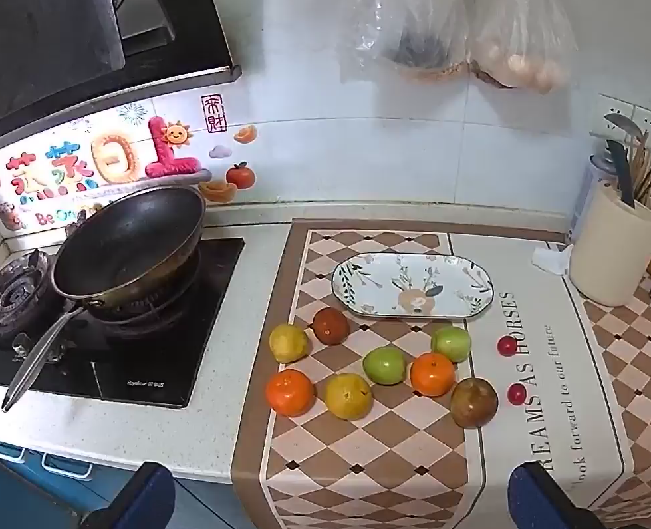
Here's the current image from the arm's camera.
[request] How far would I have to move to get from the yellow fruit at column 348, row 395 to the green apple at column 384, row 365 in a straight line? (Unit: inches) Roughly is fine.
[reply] 3
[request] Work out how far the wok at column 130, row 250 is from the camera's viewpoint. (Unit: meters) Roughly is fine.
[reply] 0.76
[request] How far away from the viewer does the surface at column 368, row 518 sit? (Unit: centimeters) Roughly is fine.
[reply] 51
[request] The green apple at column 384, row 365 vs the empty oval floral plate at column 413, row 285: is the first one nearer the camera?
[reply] yes
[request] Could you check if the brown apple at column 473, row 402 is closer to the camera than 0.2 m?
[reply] no
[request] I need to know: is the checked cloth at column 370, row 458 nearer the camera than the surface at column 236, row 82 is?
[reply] yes
